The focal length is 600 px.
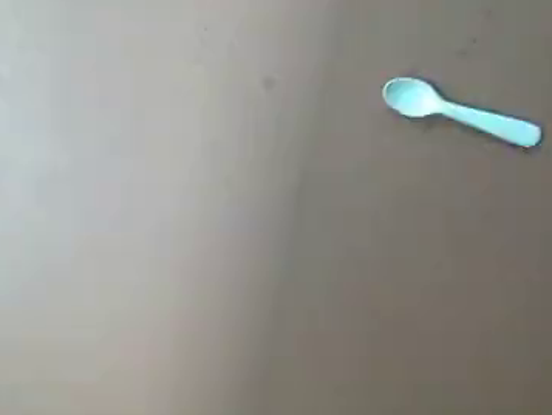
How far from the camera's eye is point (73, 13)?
1.862 ft

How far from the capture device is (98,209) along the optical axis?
1.984 ft

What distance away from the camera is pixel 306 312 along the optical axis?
614mm

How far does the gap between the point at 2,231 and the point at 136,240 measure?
134 mm

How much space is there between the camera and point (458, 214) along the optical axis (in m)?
0.582

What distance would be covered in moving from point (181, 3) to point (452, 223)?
329mm

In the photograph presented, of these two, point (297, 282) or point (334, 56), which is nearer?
point (334, 56)

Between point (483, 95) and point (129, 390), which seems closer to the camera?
point (483, 95)

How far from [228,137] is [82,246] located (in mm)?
185

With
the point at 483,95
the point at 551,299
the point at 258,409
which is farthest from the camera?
the point at 258,409

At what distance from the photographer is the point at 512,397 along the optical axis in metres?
0.620

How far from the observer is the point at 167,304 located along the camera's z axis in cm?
62.1

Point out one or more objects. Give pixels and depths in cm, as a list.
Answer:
- small pale spoon [463,113]: 56.1 cm

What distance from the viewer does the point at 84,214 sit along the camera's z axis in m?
0.607

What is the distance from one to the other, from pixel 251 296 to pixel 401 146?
213mm

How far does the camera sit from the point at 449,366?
0.616 meters

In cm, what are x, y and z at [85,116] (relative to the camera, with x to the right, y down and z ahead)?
(-17.9, -8.5, 58.6)

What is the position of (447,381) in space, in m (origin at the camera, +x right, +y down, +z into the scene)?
(0.184, 0.187, 0.620)
